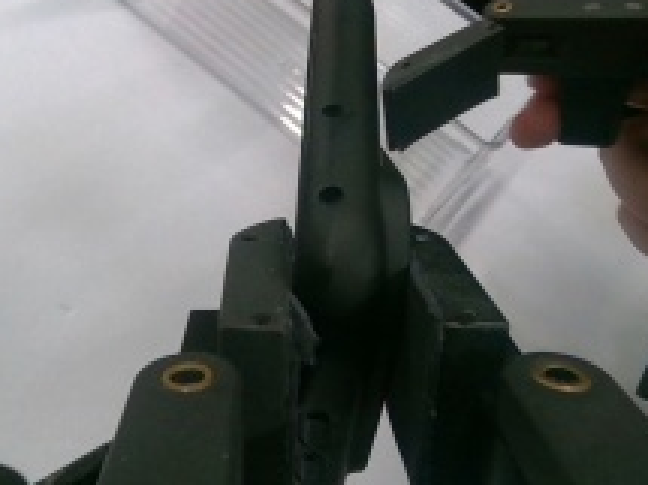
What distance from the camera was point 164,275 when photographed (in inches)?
11.44

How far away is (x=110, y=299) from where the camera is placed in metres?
0.27

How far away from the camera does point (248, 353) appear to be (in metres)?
0.07

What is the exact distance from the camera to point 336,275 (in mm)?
84

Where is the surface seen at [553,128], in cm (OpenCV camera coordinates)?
(6.8, -3.4, 20.6)

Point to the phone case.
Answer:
[348, 209]

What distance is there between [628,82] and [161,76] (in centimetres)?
24.7

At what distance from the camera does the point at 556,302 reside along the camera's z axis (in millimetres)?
380

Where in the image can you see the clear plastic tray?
[260,28]

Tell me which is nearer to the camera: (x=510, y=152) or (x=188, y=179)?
(x=188, y=179)

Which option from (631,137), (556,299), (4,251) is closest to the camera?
(631,137)

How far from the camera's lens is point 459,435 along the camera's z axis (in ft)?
0.25

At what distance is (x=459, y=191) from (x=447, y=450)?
1.102ft

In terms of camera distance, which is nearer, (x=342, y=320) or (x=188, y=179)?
(x=342, y=320)

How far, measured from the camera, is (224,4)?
418mm

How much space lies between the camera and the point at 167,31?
0.38 m

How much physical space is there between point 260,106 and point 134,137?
81 mm

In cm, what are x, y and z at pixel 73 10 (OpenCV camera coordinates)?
(-14.3, -13.2, 36.4)

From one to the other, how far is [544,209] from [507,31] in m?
0.25
